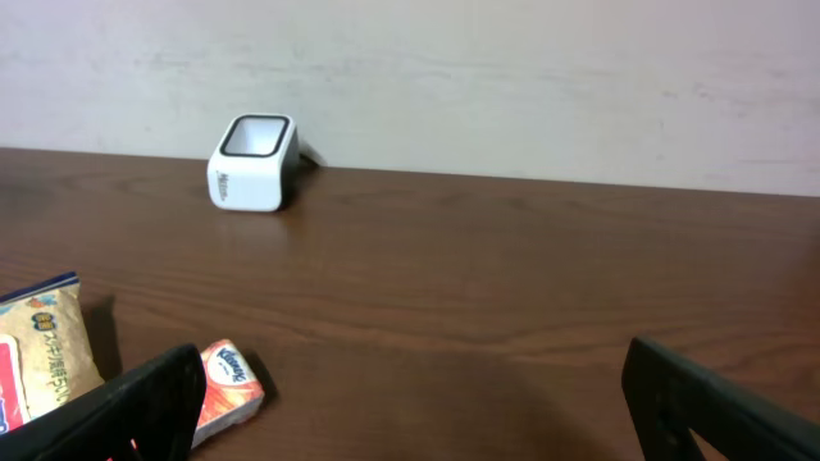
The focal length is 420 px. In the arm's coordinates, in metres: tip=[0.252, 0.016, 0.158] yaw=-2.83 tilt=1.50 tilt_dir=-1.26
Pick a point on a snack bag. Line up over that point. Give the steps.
Snack bag: at (41, 315)
Going straight down, the gripper lands: below the picture
Gap right in the picture ≈ -0.256 m
Gap up in the picture ≈ 0.155 m
Picture right, in the arm's axes = (cos(yaw), sin(yaw)) = (cos(-2.83), sin(-2.83)) = (-0.952, -0.307)
Picture up, in the arm's axes = (-sin(yaw), cos(yaw)) = (0.307, -0.952)
Move = gap right * picture right + gap up * picture up = -0.256 * (-0.952, -0.307) + 0.155 * (0.307, -0.952) = (0.291, -0.069) m
New position = tip + move = (0.252, 0.016) + (0.291, -0.069) = (0.543, -0.053) m
Distance to move = sqrt(0.291^2 + (-0.069)^2) = 0.299 m
Lined up before the move (within 0.02 m)? 0.299 >= 0.02, so no
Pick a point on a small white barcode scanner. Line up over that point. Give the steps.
Small white barcode scanner: at (254, 159)
Going straight down, the gripper lands: below the picture
Gap right in the picture ≈ -0.176 m
Gap up in the picture ≈ 0.389 m
Picture right, in the arm's axes = (cos(yaw), sin(yaw)) = (cos(-2.83), sin(-2.83)) = (-0.952, -0.307)
Picture up, in the arm's axes = (-sin(yaw), cos(yaw)) = (0.307, -0.952)
Move = gap right * picture right + gap up * picture up = -0.176 * (-0.952, -0.307) + 0.389 * (0.307, -0.952) = (0.287, -0.316) m
New position = tip + move = (0.252, 0.016) + (0.287, -0.316) = (0.539, -0.300) m
Distance to move = sqrt(0.287^2 + (-0.316)^2) = 0.427 m
Lined up before the move (within 0.02 m)? 0.427 >= 0.02, so no
